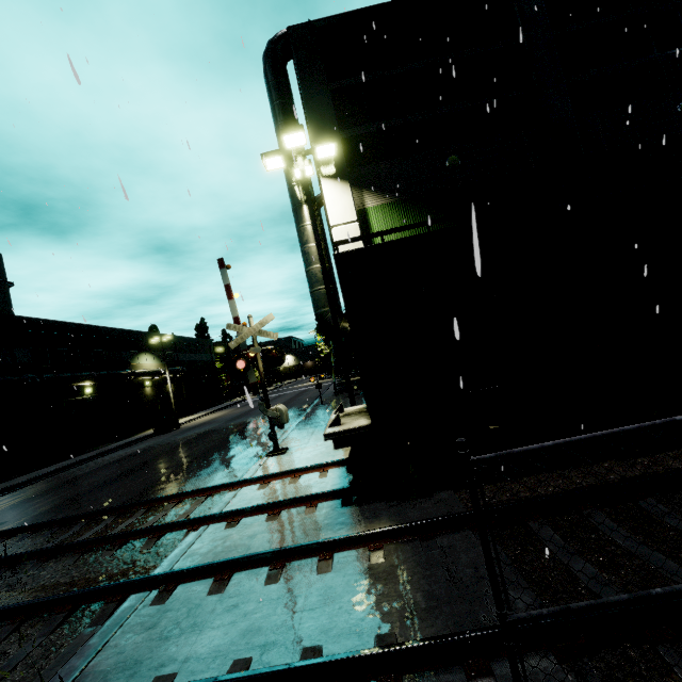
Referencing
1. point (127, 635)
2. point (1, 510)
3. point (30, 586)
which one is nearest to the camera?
point (127, 635)

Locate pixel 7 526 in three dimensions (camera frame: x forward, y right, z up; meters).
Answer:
(11.45, -11.18, -6.24)

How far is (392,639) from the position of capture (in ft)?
11.0

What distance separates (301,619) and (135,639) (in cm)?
212

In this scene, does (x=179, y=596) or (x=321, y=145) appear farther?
(x=321, y=145)

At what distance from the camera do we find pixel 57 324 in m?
27.7

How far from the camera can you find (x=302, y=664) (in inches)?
121

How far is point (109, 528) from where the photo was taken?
8.72m

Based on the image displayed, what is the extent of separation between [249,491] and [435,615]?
632cm

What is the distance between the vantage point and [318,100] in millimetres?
12148

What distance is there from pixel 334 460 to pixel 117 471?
46.5ft

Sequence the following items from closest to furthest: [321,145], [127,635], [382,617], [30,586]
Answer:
1. [382,617]
2. [127,635]
3. [30,586]
4. [321,145]

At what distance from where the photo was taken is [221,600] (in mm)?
4594

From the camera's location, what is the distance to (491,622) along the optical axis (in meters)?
3.33

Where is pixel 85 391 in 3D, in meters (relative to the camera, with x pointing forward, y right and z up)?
(29.39, -22.00, -4.36)

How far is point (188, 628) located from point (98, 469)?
1943cm

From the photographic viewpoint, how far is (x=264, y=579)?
191 inches

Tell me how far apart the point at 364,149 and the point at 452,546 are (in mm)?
12262

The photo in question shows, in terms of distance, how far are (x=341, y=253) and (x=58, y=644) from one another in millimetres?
7256

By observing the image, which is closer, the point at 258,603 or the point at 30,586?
the point at 258,603

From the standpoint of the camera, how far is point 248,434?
20125 mm

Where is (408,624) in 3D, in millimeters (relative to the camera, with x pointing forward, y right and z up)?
(3520, 698, -2931)

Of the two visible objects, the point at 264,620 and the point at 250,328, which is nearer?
the point at 264,620
